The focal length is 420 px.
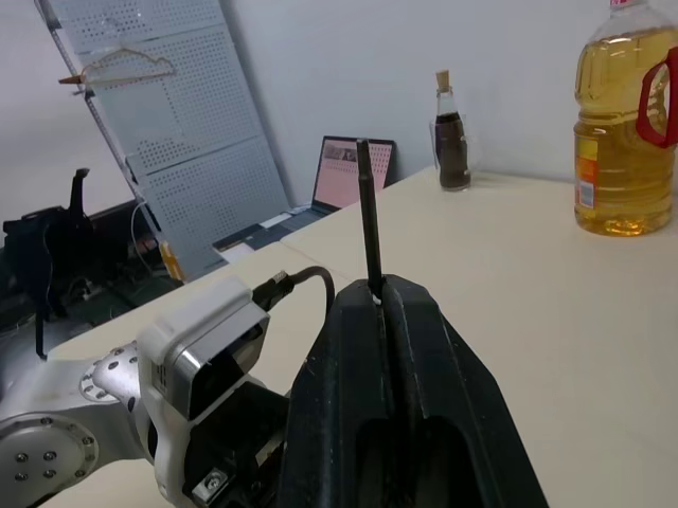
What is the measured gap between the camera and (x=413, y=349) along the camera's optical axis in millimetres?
67

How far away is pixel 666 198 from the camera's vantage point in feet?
1.504

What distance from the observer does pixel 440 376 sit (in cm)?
6.3

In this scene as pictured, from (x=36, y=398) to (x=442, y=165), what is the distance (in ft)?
2.076

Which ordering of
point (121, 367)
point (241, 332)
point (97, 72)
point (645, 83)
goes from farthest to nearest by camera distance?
point (97, 72) → point (645, 83) → point (121, 367) → point (241, 332)

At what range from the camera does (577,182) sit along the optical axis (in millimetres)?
488

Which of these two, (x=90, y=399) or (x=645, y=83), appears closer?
(x=90, y=399)

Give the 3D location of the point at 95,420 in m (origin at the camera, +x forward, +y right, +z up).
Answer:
(0.217, -0.123, -0.088)

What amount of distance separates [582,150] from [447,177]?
25.2cm

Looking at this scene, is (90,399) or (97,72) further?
(97,72)

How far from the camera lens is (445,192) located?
73.8 centimetres

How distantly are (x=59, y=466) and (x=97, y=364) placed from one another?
0.053 meters

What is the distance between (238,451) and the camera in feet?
0.586

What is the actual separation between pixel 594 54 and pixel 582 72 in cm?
2.0

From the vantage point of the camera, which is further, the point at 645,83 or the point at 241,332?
the point at 645,83

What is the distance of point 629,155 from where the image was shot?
437 millimetres

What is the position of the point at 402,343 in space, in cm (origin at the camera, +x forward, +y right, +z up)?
(7.0, 1.2, -1.5)

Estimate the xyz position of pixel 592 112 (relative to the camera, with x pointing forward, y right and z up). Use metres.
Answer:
(0.441, 0.279, 0.150)

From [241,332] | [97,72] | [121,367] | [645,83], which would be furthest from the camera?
[97,72]

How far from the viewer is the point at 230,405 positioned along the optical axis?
0.616 feet

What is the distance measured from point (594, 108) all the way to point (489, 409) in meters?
0.487

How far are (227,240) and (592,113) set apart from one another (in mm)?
942

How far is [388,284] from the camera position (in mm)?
89
